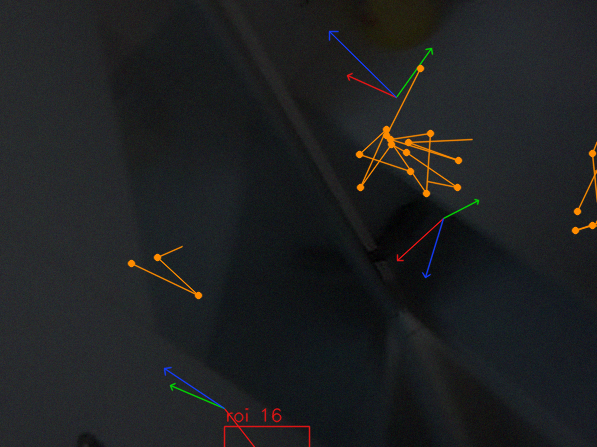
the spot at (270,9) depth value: 20.2 in
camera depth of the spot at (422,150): 21.1 in
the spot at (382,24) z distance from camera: 21.4 in
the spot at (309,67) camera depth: 23.2 in
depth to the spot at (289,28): 21.2 in
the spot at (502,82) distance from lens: 21.3 in
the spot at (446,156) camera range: 20.9 in
